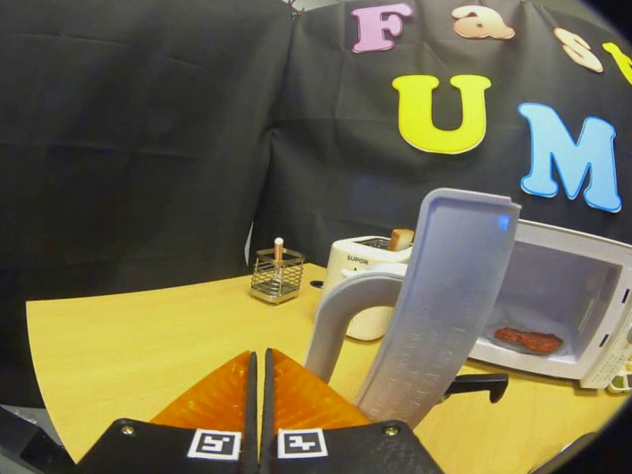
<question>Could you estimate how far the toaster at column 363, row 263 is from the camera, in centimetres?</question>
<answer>41.8</answer>
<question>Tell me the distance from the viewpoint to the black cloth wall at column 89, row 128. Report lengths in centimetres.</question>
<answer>55.1</answer>
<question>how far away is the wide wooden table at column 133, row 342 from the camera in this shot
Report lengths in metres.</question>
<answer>0.340</answer>
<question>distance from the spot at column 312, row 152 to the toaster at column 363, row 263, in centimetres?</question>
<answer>68.3</answer>
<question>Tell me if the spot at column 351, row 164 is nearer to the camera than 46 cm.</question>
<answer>no</answer>
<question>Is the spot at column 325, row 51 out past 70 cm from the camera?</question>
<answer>yes</answer>
